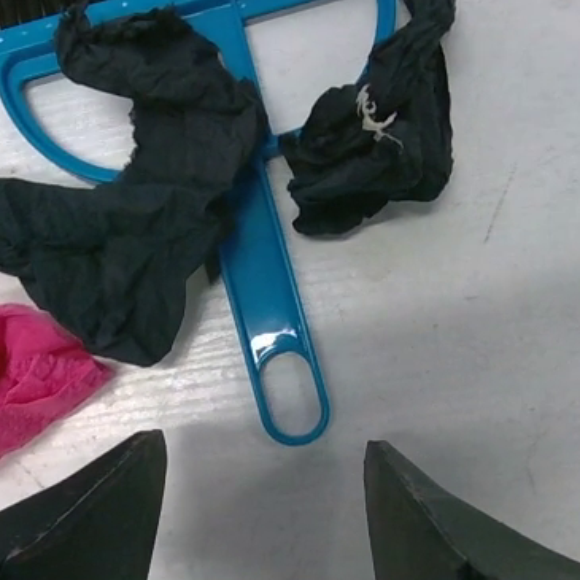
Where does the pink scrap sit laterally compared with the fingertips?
Roughly 2.6 in to the left for the pink scrap.
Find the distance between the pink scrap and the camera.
That's 6.3 in.
